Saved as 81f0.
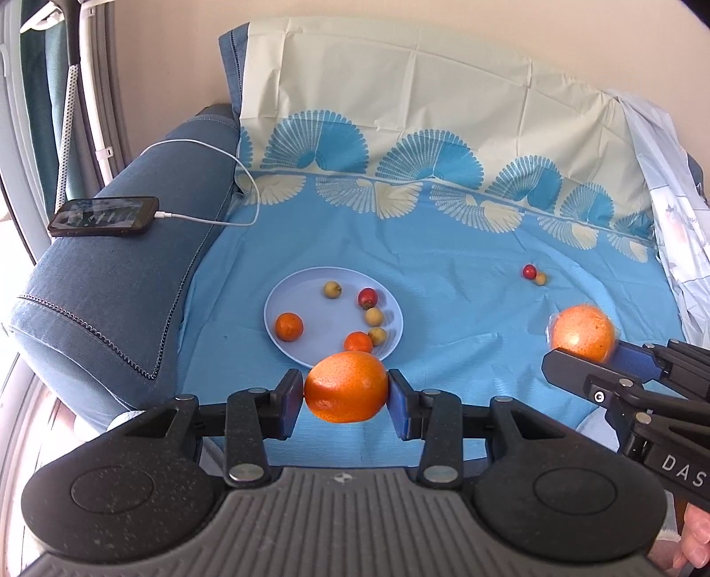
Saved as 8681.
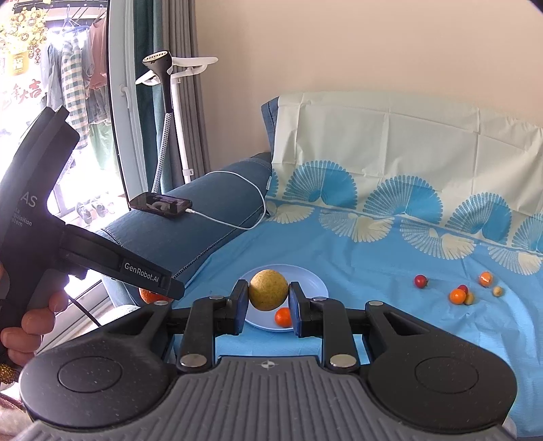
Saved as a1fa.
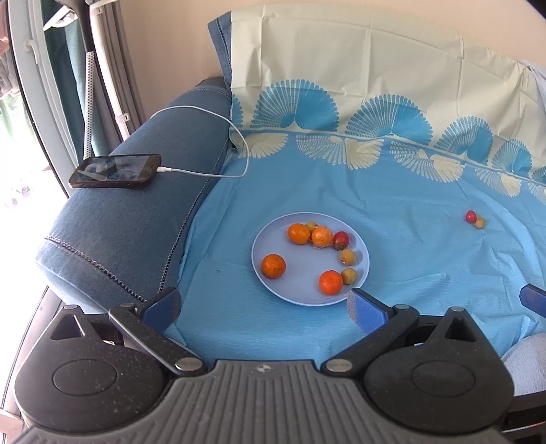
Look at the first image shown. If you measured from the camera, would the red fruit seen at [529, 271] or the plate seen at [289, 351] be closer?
The plate is nearer.
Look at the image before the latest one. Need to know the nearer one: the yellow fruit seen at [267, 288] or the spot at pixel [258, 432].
I'd say the spot at pixel [258, 432].
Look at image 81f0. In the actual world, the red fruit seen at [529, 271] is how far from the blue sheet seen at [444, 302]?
About 23.4 cm apart.
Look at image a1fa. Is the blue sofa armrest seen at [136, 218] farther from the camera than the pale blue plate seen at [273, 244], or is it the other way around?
The pale blue plate sits farther back.
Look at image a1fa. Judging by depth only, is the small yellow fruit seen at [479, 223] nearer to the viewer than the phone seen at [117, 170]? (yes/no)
no
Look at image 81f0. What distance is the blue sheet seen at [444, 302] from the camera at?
Approximately 54.4 cm.
